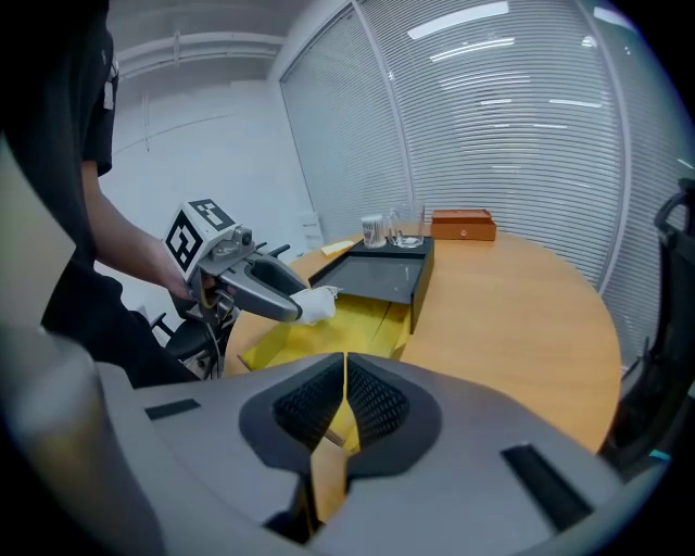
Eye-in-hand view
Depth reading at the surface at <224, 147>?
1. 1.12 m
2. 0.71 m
1
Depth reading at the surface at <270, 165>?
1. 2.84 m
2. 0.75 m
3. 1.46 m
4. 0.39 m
3
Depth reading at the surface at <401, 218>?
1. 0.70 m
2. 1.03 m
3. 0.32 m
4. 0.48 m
3
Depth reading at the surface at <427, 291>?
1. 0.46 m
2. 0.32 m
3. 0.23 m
2
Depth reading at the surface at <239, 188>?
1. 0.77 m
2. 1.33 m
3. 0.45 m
2
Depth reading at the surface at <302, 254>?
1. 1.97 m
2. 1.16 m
1
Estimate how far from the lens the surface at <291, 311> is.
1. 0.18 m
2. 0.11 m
1
